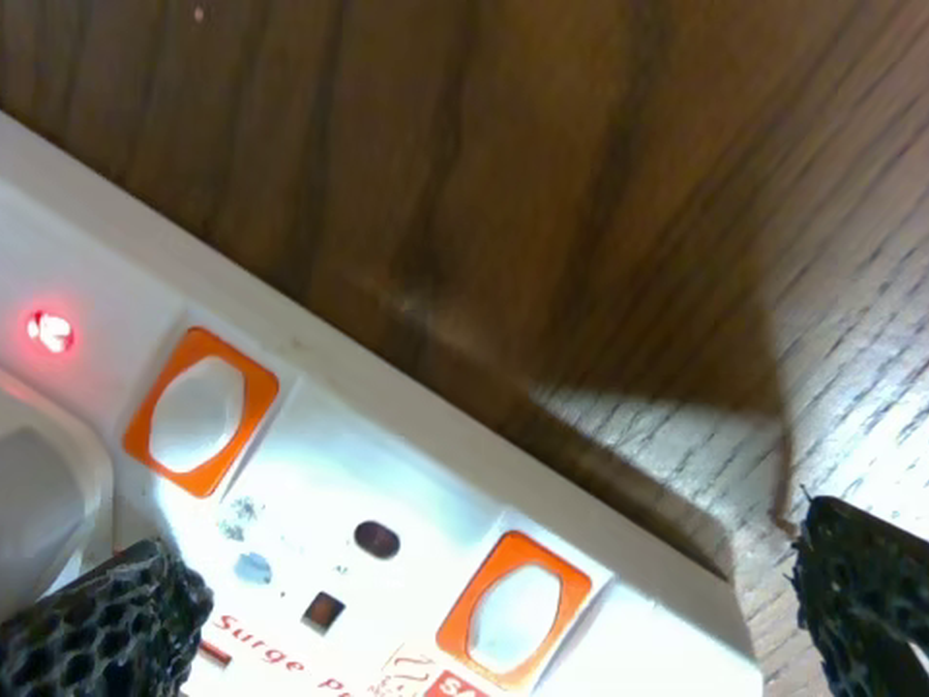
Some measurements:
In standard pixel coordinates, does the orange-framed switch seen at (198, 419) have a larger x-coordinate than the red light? yes
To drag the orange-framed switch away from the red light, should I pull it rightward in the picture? yes
